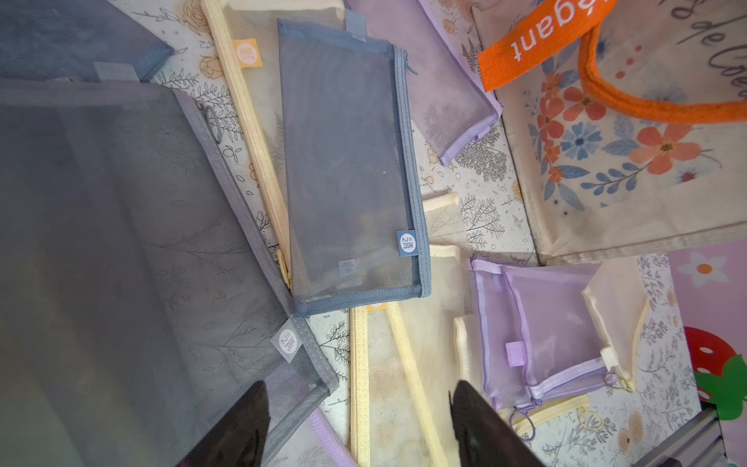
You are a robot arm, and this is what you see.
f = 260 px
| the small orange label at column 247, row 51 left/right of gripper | left |
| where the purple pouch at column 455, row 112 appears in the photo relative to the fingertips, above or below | above |
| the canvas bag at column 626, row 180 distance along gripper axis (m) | 0.18 |
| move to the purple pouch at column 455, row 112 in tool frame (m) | right by 0.10 / up by 0.08 / forward by 0.27 |
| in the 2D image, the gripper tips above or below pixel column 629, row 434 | above |
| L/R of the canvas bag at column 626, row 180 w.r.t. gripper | right |
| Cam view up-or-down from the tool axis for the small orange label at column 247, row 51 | up |
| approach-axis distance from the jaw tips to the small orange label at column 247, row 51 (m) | 0.20 |
